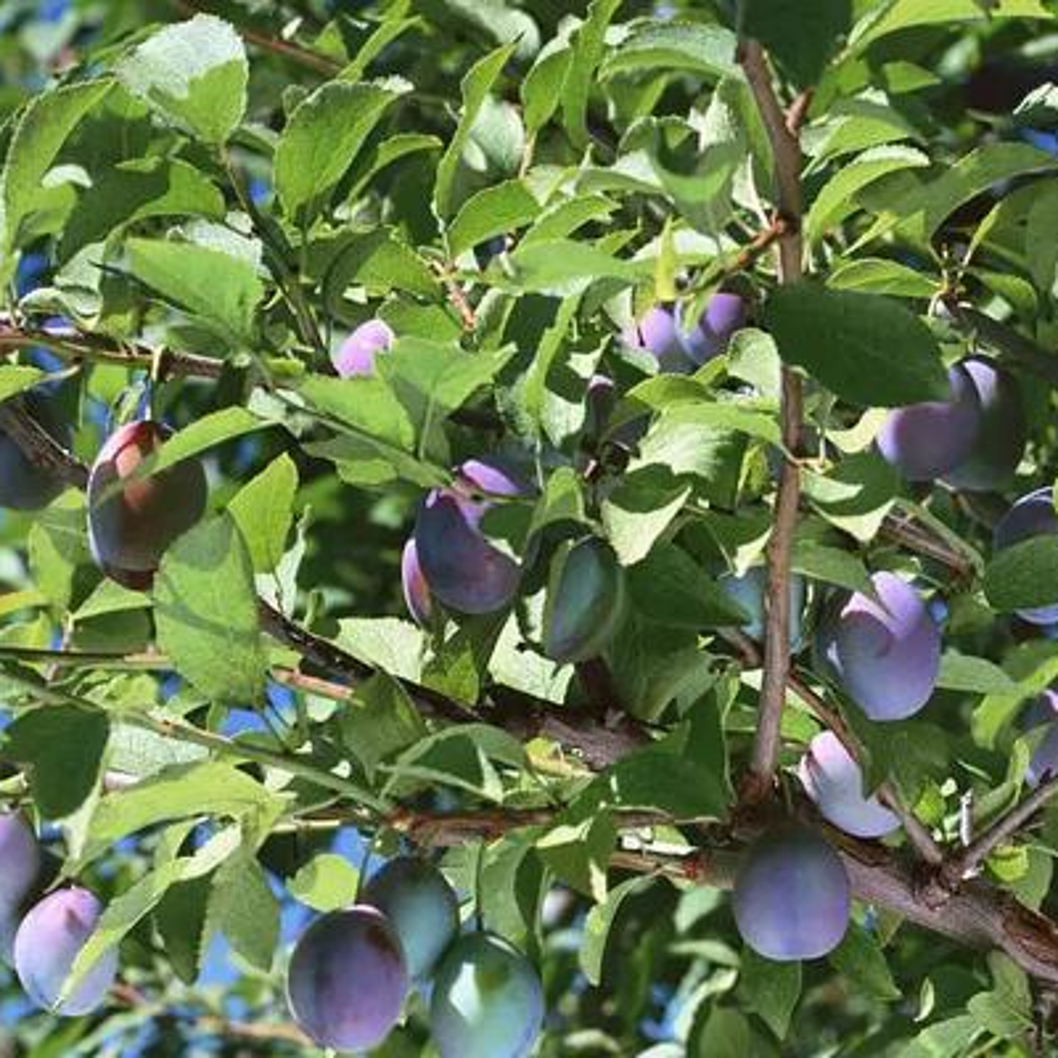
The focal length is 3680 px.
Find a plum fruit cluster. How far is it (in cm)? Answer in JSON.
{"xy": [1, 927], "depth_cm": 116.4}
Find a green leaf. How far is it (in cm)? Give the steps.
Location: (175, 805)
Edges: (64, 866), (263, 786)
Size in the image = √((263 - 64)² + (866 - 786)²) = 214 px
Physical size ≈ 5.6 cm
Distance from the camera = focal length · physical size / size in the image = 3680 · 5.6 / 214 = 96.3 cm
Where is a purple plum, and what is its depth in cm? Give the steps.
Location: (882, 649)
Edges: (874, 575), (897, 718)
Size in the image = √((897 - 874)² + (718 - 575)²) = 145 px
Physical size ≈ 4.2 cm
Distance from the camera = focal length · physical size / size in the image = 3680 · 4.2 / 145 = 106.6 cm
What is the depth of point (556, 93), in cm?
116.9
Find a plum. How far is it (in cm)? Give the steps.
Location: (138, 503)
Edges: (125, 585), (154, 424)
Size in the image = √((154 - 125)² + (585 - 424)²) = 164 px
Physical size ≈ 4.6 cm
Distance from the camera = focal length · physical size / size in the image = 3680 · 4.6 / 164 = 103.2 cm
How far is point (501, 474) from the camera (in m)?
1.019
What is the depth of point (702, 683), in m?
1.098
